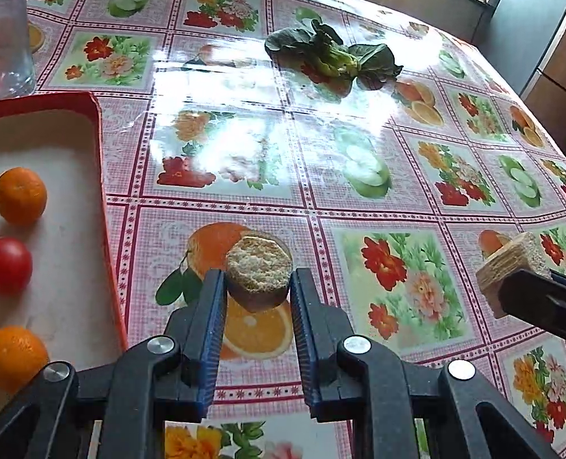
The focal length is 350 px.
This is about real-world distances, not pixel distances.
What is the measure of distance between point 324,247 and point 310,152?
0.096m

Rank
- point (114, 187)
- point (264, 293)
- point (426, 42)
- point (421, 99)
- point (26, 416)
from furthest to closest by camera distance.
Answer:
point (426, 42) > point (421, 99) > point (114, 187) > point (264, 293) > point (26, 416)

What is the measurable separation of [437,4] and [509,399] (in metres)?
1.829

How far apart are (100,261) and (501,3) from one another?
2.017 meters

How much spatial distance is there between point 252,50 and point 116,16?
6.79 inches

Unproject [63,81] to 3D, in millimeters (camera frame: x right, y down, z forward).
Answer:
(-211, -139, 265)

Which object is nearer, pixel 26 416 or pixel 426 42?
pixel 26 416

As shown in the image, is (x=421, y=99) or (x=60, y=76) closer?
(x=60, y=76)

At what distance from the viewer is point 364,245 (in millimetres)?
246

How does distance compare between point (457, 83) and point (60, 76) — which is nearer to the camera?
point (60, 76)

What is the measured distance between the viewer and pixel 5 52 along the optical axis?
7.49 inches

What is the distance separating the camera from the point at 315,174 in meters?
0.275

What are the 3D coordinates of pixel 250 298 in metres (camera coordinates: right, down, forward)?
(-0.011, 0.024, 0.116)

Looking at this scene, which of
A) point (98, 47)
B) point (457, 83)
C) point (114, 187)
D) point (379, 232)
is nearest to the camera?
point (114, 187)

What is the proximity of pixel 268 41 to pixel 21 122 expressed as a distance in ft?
0.965

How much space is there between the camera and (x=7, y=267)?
136 mm

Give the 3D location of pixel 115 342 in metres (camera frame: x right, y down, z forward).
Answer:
(-0.084, 0.060, 0.157)

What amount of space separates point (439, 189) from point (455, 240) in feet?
0.193

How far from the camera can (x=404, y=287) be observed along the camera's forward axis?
0.765ft

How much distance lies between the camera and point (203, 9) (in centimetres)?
36.3

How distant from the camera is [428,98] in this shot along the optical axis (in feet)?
1.362

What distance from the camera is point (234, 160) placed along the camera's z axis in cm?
26.0

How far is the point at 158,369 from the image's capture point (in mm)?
74
